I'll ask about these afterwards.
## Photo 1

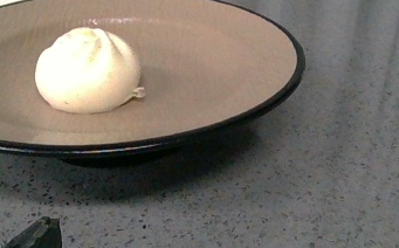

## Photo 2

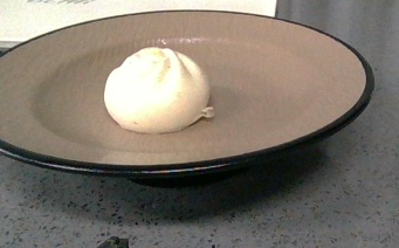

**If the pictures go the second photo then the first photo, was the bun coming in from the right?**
yes

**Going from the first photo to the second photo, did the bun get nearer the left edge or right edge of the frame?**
right edge

